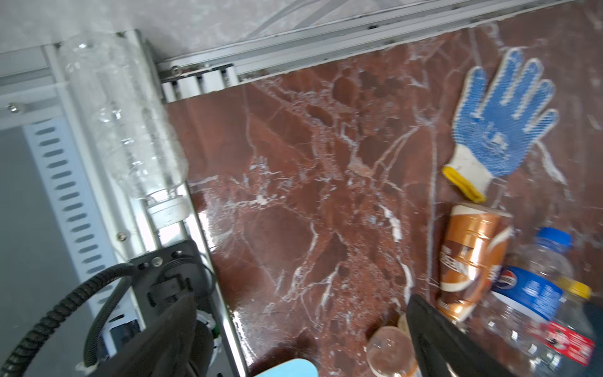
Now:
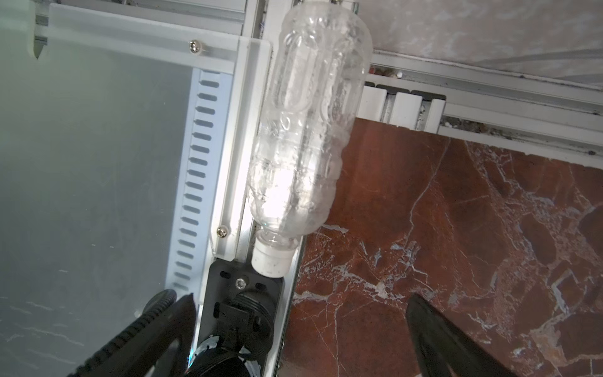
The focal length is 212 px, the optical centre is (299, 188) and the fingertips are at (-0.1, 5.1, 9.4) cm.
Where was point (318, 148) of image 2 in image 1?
[138, 119]
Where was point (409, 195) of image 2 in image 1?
[240, 130]
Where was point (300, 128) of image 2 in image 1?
[114, 114]
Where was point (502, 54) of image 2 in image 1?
[253, 27]
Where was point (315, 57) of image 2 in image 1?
[95, 69]
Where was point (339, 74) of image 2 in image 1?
[123, 71]
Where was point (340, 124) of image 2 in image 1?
[144, 99]
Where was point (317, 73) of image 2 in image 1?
[104, 78]
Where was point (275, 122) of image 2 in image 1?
[97, 121]
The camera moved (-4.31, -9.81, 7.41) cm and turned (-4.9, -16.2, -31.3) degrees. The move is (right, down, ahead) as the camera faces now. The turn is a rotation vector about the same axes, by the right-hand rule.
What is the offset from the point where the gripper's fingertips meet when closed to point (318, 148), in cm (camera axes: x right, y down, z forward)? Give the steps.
In image 1: (138, 119)
Lens distortion: small
With the camera's turn undone = (138, 119) rotated by (4.9, 16.2, 31.3) degrees = (266, 56)
Shift in y = 56 - 148 = -92 px
Pixels from centre = 56 - 188 = -132 px
Depth = (focal length * move down - pixels from centre * move ahead) / shift = (212 * (-9.81) - (-132) * 7.41) / (-92) = (-2079.72 - (-978.12)) / (-92) = -1101.6 / (-92) = 12.0 cm
Right of the camera ~ 1.0 cm
Down from the camera ~ -2.1 cm
Offset = (right, down, depth) - fingertips = (1.0, -2.1, 12.0) - (-0.1, 5.1, 9.4) = (1.1, -7.2, 2.6) cm
Is that point where the fingertips would close? no
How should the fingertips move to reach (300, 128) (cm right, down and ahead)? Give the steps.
In image 1: (114, 114)
Lens distortion: small
With the camera's turn undone = (114, 114) rotated by (4.9, 16.2, 31.3) degrees = (251, 44)
Shift in y = 44 - 128 = -84 px
Pixels from centre = 44 - 188 = -144 px
Depth = (focal length * move down - pixels from centre * move ahead) / shift = (212 * (-9.81) - (-144) * 7.41) / (-84) = (-2079.72 - (-1067.04)) / (-84) = -1012.68 / (-84) = 12.1 cm
Right of the camera ~ 0.0 cm
Down from the camera ~ -3.1 cm
Offset = (right, down, depth) - fingertips = (0.0, -3.1, 12.1) - (-0.1, 5.1, 9.4) = (0.1, -8.2, 2.7) cm
Is that point where the fingertips would close? no
